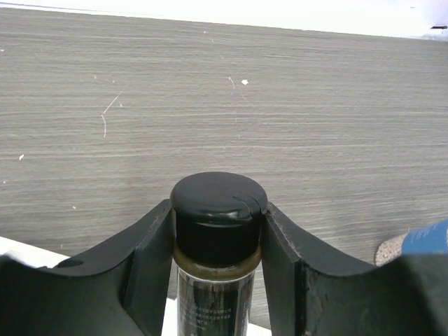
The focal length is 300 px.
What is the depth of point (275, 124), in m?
0.362
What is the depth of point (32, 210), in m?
0.274
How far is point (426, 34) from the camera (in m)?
0.504
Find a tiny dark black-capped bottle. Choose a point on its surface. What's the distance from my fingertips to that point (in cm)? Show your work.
Where the fingertips would meet: pixel (215, 208), depth ≈ 14.9 cm
Tiny dark black-capped bottle: pixel (218, 199), depth ≈ 12.3 cm
Ahead = object depth - fingertip depth = 12.3 - 14.9 = -2.6 cm
Right of the fingertips ≈ 0.2 cm
Down from the fingertips ≈ -0.7 cm
Distance = sqrt(ahead^2 + right^2 + down^2) = sqrt((-2.6)^2 + 0.2^2 + (-0.7)^2) = 2.7 cm
